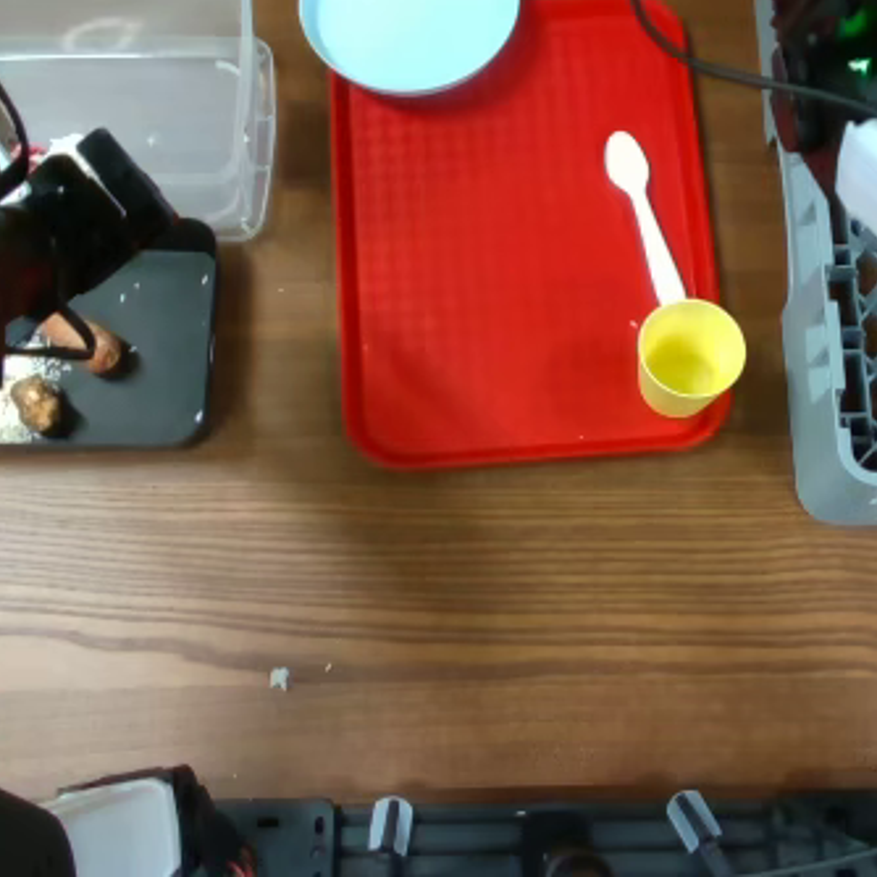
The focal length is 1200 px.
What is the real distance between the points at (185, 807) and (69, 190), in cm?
35.8
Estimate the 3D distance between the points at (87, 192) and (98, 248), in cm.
3.1
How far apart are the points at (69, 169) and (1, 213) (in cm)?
5.7
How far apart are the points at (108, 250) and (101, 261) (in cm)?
0.8
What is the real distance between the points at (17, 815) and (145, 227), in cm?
35.5
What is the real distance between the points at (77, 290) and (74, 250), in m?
0.027
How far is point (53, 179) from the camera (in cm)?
65.9
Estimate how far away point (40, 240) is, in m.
0.621
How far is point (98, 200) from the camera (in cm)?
66.2
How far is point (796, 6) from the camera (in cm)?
64.4
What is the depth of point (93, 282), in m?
0.674
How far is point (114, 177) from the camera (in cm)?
67.8
